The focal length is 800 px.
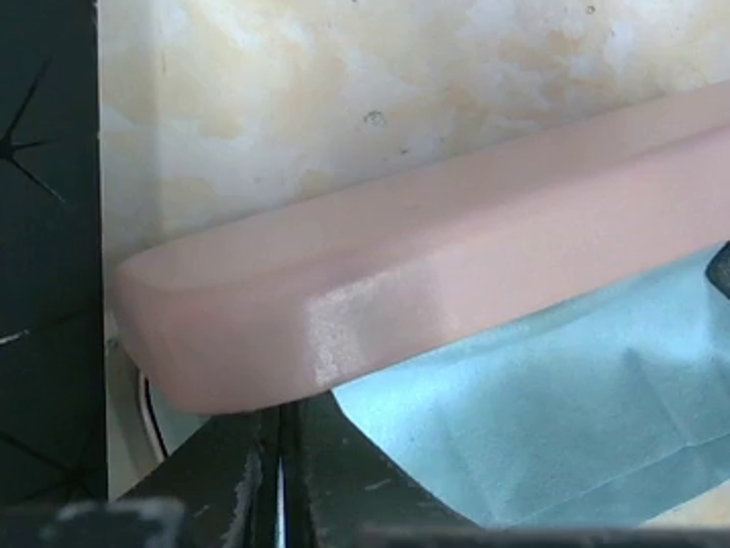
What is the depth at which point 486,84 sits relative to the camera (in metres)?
0.196

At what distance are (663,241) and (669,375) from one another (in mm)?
98

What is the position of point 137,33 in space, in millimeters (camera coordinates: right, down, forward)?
(-49, -52, 167)

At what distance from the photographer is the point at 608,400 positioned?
0.615 feet

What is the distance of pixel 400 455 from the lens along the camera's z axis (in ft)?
0.546

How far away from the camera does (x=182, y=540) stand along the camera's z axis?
38 mm

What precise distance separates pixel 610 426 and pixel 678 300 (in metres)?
0.033

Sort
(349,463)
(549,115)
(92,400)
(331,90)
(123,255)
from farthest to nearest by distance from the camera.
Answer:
(549,115) → (331,90) → (123,255) → (92,400) → (349,463)

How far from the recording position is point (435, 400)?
0.555 feet

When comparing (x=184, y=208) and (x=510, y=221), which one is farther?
(x=184, y=208)

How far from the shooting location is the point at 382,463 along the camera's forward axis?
94 millimetres

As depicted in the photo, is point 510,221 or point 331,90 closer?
point 510,221

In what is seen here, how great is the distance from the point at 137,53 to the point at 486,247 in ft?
0.340

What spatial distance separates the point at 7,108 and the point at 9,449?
54 mm

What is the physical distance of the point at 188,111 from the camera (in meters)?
0.169

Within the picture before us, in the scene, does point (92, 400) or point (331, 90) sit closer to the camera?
point (92, 400)

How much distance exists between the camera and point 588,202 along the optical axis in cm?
10.2

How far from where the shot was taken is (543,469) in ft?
0.592

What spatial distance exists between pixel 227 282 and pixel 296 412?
0.088 ft

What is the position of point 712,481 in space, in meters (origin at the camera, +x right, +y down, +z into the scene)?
(0.084, 0.051, 0.203)

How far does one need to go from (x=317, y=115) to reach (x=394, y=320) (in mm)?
97

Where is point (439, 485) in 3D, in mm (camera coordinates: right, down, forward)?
(15, 45, 170)

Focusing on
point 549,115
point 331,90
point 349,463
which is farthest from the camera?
point 549,115
